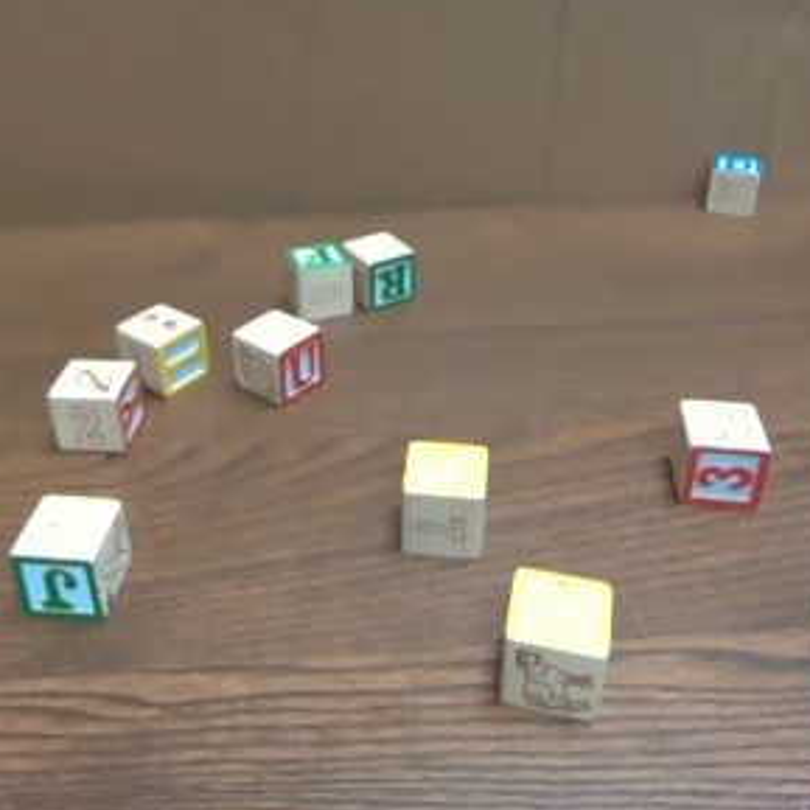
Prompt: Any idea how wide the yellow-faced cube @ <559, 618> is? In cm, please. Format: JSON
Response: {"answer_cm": 3.0}

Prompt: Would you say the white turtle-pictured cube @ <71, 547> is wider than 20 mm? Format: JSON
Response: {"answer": true}

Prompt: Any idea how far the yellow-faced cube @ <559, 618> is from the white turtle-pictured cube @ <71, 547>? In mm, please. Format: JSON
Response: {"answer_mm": 160}

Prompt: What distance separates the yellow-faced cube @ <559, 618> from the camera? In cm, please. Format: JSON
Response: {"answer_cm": 27.4}

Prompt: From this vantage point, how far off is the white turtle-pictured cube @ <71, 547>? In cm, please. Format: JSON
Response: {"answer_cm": 30.4}

